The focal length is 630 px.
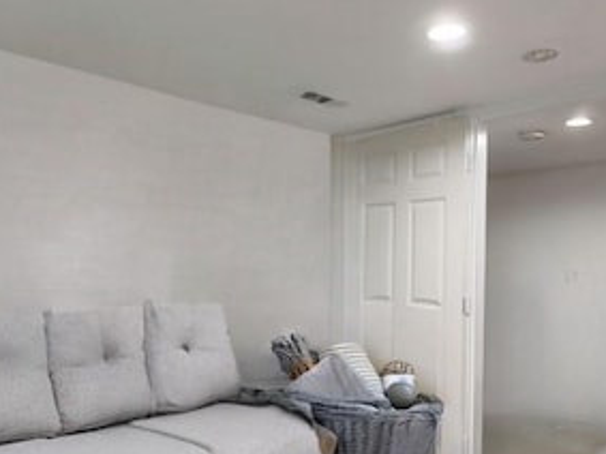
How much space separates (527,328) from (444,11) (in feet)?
12.5

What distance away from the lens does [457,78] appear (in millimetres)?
2935

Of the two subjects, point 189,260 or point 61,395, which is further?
point 189,260

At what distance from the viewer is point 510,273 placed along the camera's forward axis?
5.48 meters

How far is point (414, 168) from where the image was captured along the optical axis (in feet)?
12.2

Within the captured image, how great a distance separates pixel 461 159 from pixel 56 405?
2.34m

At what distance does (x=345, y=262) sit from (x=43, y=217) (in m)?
1.89

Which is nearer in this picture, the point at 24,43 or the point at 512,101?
the point at 24,43

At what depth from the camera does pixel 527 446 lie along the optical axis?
13.4 feet

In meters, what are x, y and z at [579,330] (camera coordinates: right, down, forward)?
(2.24, 0.85, 5.03)

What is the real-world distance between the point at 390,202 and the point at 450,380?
43.7 inches

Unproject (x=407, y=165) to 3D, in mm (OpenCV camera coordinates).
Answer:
(625, -355, 3750)

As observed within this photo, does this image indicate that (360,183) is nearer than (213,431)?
No

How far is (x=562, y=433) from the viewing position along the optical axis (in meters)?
4.39

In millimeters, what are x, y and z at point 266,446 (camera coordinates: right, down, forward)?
(-144, 884, 2506)

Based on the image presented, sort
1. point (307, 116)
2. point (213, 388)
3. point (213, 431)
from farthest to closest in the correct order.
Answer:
point (307, 116) → point (213, 388) → point (213, 431)

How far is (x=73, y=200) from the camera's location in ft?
9.71

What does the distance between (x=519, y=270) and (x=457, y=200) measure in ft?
7.48

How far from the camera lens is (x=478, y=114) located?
11.2ft

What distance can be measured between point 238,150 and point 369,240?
3.21 feet

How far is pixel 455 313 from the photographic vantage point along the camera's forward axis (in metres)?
3.43

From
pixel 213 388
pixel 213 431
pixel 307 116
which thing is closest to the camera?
pixel 213 431

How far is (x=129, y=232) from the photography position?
3155 mm
